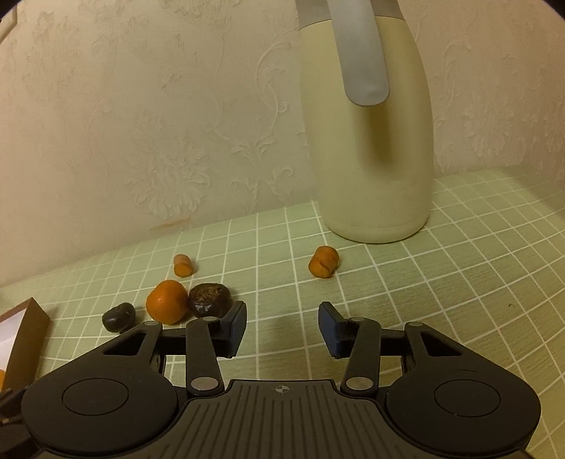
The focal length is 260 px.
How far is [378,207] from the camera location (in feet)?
0.73

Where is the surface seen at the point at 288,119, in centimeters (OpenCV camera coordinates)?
(0.9, -15.0, 30.2)

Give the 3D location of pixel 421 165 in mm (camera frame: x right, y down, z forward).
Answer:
(123, -67, 203)

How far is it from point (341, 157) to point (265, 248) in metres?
0.13

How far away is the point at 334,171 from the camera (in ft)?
0.74

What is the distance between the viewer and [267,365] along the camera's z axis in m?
0.18

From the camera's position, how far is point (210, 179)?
341 millimetres

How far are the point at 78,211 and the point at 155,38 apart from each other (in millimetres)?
296

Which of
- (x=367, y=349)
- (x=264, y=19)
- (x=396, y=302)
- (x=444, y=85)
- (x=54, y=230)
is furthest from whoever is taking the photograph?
(x=54, y=230)

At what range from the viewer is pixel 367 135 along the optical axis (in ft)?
0.61

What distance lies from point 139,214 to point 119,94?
18.2 centimetres

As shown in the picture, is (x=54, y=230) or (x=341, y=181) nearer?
(x=341, y=181)

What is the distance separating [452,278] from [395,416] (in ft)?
0.64

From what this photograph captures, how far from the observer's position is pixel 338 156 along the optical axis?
21.3 centimetres

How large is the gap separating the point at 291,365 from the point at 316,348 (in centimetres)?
2.2

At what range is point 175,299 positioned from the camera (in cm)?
21.2

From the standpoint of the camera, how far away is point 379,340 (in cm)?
7.9

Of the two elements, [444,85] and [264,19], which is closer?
[264,19]

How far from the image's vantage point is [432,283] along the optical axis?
0.649 feet

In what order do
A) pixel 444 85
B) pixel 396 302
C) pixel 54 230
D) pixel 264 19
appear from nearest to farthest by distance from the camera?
pixel 396 302 < pixel 264 19 < pixel 444 85 < pixel 54 230

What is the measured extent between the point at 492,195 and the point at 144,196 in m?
0.49

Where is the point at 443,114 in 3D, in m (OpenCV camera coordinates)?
(0.230, -0.180, 0.292)
